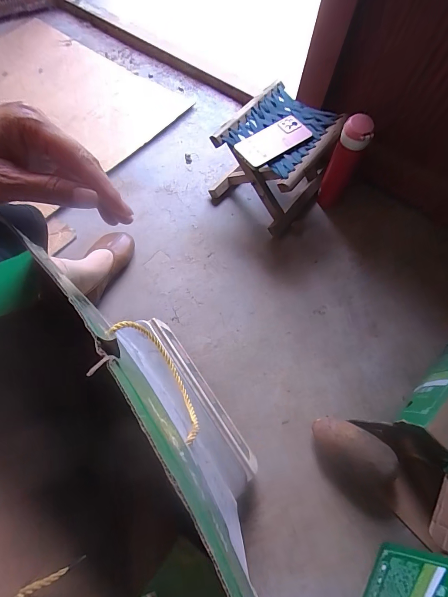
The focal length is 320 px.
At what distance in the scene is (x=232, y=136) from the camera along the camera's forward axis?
69.1cm

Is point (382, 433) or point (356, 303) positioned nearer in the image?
point (382, 433)

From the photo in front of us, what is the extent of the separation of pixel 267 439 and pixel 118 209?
0.517 m

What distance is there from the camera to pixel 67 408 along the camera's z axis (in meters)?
0.386

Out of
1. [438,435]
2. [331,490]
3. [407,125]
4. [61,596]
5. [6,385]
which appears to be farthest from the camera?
[407,125]

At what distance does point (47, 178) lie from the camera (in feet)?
0.684

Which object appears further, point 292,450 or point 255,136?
point 255,136

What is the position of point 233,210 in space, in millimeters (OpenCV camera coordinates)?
(26, -236, 849)

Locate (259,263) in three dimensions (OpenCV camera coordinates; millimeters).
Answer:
(84, -84, 766)

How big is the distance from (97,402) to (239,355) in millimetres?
329

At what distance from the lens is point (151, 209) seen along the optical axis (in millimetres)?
834

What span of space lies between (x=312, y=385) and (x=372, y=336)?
0.176 metres

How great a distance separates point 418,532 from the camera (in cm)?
54.1

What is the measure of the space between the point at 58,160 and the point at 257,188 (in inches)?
23.91

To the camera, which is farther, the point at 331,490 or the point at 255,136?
the point at 255,136

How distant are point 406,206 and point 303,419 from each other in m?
0.598

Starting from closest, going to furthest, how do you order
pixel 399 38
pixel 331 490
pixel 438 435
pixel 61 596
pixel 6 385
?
pixel 61 596
pixel 6 385
pixel 438 435
pixel 331 490
pixel 399 38

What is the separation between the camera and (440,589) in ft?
1.239

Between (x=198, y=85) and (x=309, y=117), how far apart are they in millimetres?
495

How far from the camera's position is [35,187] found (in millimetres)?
208

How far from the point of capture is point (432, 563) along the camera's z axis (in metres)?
0.417

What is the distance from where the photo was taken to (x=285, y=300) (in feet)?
2.368

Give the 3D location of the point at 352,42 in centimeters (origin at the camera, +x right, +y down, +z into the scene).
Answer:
(26.5, -53.0, 66.0)
